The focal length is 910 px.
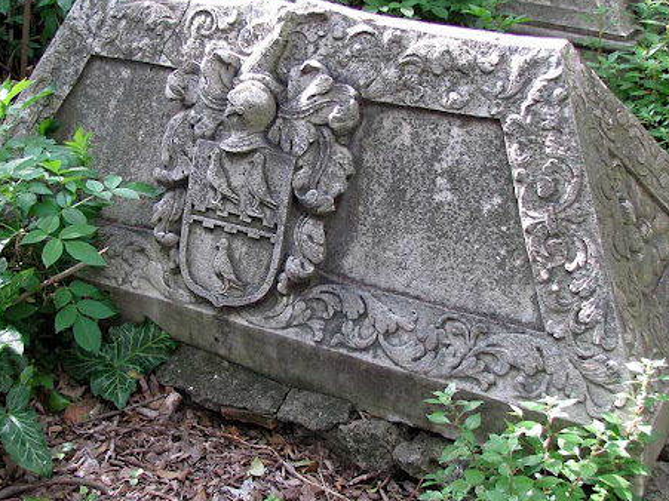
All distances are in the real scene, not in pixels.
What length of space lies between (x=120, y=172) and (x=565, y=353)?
70.1 inches

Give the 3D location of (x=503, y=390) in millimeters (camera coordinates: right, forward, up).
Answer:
(515, 2782, -427)

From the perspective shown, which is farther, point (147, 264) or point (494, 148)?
point (147, 264)

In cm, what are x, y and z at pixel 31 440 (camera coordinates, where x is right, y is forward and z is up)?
(-97, 290, -61)

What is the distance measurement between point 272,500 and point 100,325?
1.04 m

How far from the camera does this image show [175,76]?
326cm

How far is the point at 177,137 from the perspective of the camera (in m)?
3.25

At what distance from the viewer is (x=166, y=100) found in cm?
337

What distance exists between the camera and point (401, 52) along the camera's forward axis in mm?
2882

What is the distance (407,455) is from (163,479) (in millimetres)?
804

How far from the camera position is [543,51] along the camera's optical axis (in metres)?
2.72

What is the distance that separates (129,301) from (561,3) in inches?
112

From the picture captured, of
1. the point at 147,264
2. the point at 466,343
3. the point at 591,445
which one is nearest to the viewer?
the point at 591,445

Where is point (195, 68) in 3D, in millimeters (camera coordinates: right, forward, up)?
(-502, 3261, 654)

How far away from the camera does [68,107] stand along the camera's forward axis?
3586 millimetres

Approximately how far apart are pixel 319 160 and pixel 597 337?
1044 mm

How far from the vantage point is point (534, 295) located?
9.20 feet

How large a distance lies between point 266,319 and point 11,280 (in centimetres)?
87

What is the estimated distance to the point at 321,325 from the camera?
3.05 meters

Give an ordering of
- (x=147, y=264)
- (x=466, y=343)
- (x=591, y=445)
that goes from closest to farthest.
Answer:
(x=591, y=445)
(x=466, y=343)
(x=147, y=264)

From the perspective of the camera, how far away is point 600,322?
2.68m

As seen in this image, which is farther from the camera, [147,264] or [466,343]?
[147,264]

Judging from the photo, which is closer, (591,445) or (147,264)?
(591,445)
